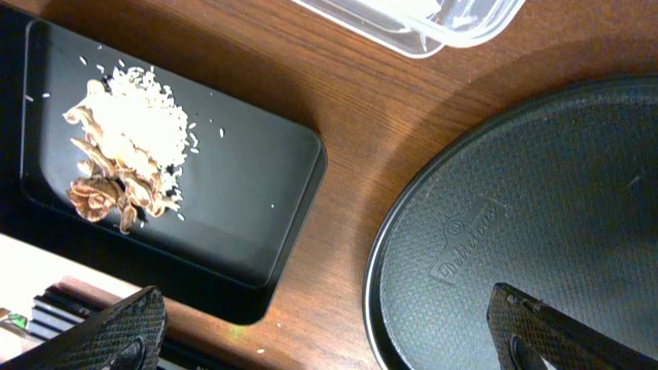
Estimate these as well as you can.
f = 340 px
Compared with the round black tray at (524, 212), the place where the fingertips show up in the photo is lower.
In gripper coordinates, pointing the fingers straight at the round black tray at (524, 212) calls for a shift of 15.8 centimeters right and 6.5 centimeters down.
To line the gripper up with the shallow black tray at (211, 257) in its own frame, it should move 11.2 centimeters left and 12.8 centimeters down.
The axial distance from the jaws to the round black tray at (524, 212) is 16.2 centimeters.
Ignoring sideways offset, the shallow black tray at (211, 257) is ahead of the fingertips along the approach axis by 18.3 centimeters.
